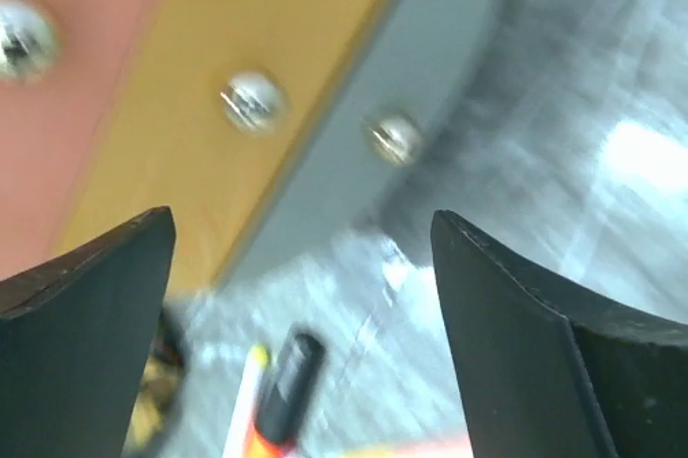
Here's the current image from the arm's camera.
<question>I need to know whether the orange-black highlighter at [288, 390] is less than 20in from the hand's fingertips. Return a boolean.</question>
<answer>true</answer>
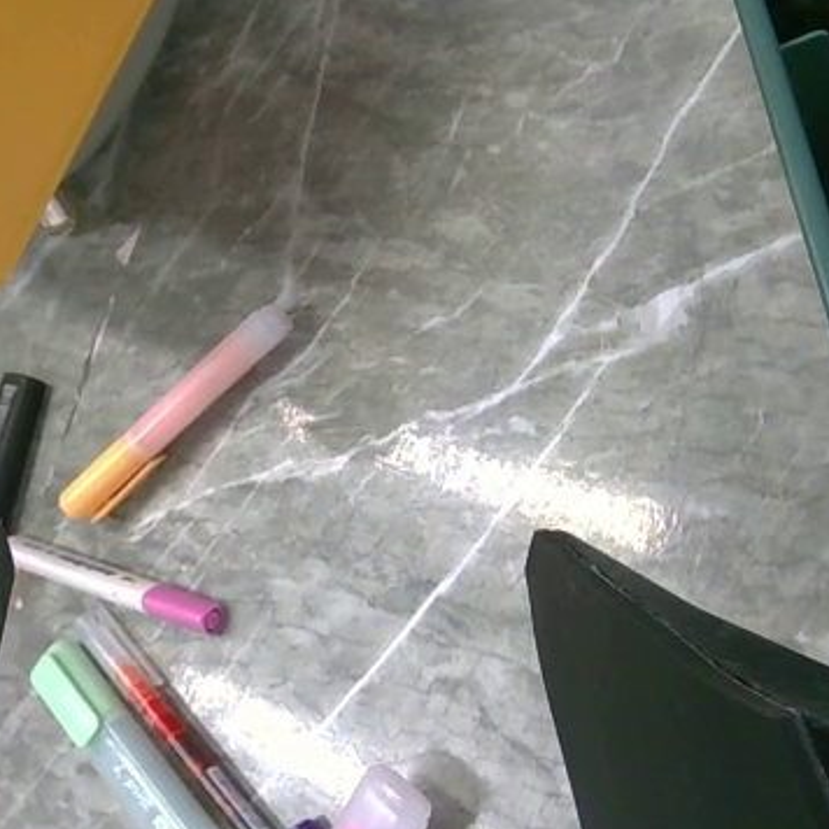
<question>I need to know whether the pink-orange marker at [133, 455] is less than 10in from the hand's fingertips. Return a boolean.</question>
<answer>true</answer>
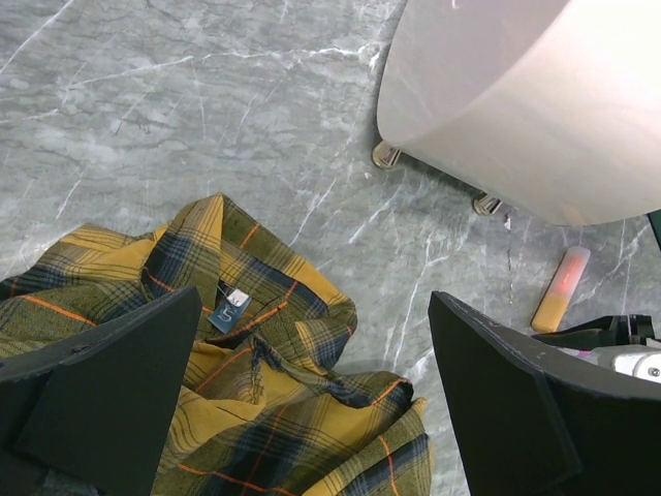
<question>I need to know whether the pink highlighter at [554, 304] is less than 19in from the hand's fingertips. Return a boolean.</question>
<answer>true</answer>
